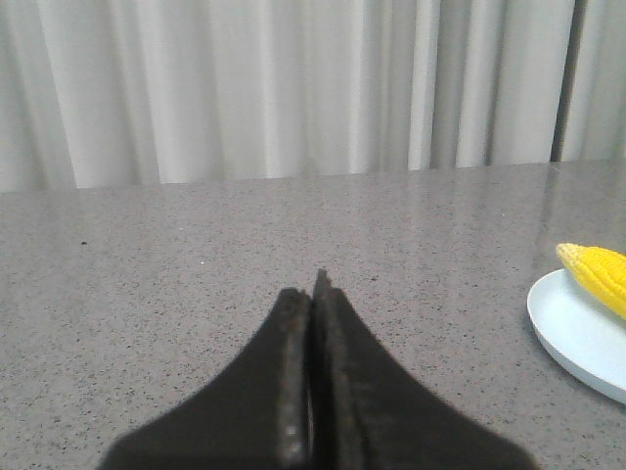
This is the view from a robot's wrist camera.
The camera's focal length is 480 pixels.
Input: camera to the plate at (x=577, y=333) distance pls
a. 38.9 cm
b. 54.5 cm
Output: a.
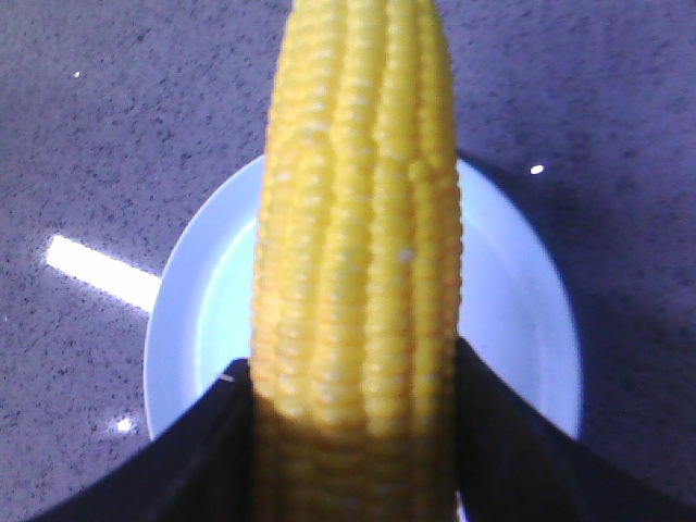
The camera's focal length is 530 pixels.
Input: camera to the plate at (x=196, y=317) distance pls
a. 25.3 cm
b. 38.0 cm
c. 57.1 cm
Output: a.
